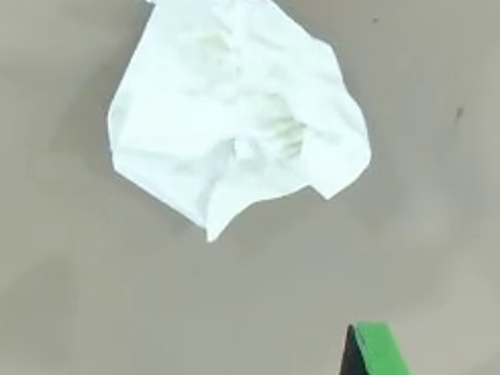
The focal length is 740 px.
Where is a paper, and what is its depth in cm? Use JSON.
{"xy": [233, 113], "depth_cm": 21.9}
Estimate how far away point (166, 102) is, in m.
0.218
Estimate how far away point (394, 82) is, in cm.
23.3
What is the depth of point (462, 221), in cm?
25.2
